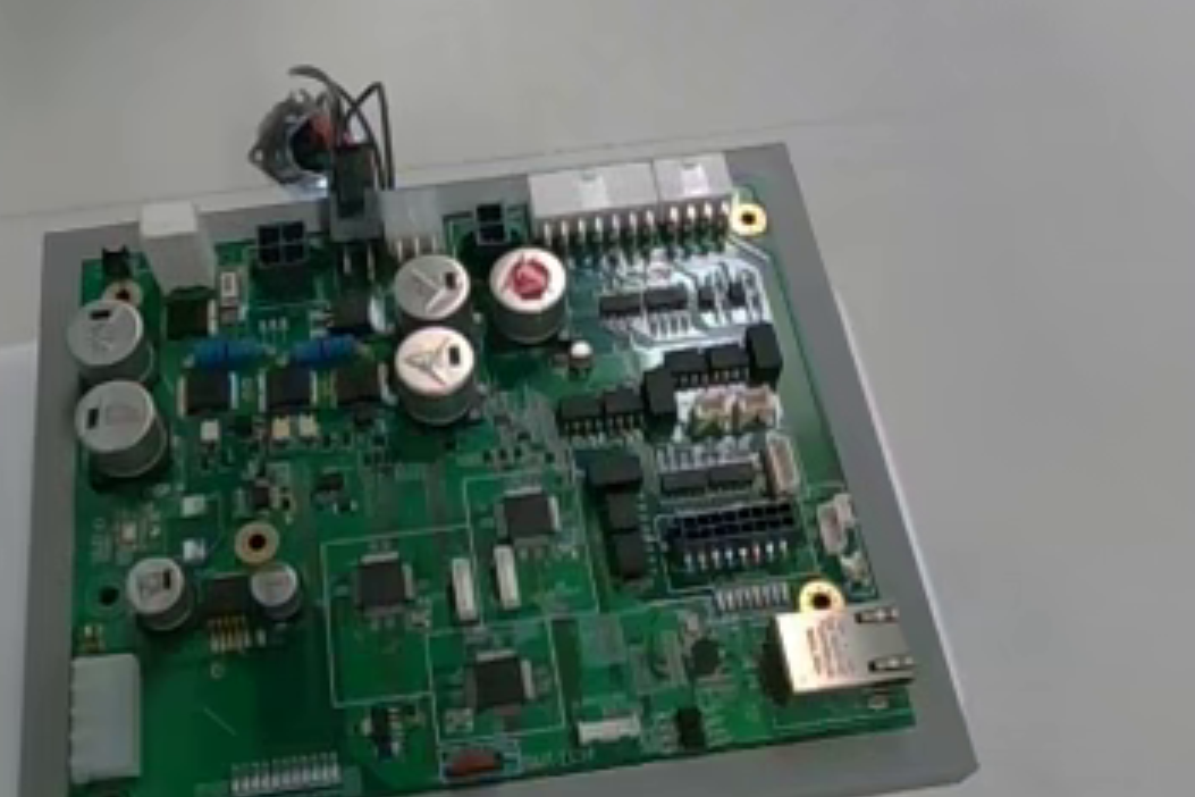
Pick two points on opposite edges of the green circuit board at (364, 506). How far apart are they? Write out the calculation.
Real span: about 17.0 cm
Edges: (71, 547), (830, 443)
Span in the image = sqrt((830 - 71)^2 + (547 - 443)^2) = 766 px
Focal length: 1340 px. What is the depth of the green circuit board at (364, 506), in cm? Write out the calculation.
Depth = focal length * real span / span in the image = 1340 * 17.0 / 766 = 29.7 cm
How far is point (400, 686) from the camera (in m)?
0.276
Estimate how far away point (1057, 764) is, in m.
0.398
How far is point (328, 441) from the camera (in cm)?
30.5
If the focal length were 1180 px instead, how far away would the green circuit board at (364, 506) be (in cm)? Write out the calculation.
Depth = focal length * real span / span in the image = 1180 * 17.0 / 766 = 26.2 cm
